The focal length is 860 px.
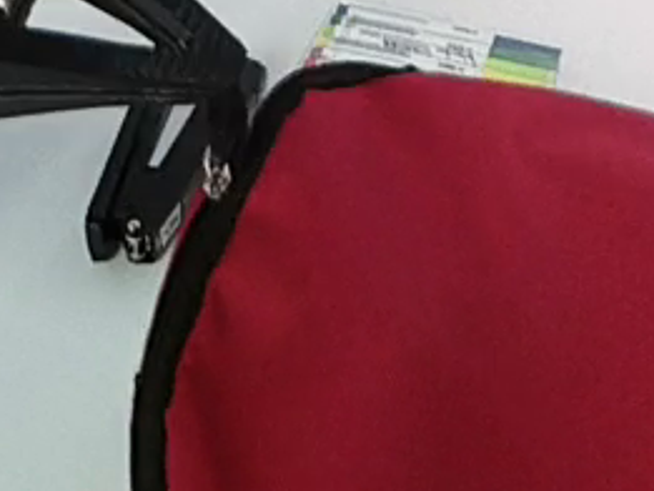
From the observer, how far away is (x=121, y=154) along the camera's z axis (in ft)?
1.382

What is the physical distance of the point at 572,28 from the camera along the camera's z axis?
0.550 m

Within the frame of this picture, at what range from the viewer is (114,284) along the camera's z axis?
40.7 centimetres

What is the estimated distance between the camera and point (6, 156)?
46.9 cm

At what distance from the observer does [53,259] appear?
1.364 feet

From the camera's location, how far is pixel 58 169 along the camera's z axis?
0.461 metres

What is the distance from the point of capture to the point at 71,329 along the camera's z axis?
388 mm

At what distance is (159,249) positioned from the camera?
41.0cm

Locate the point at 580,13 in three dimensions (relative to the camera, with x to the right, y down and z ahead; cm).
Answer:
(17.5, -15.7, 56.3)

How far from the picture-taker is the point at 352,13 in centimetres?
55.2
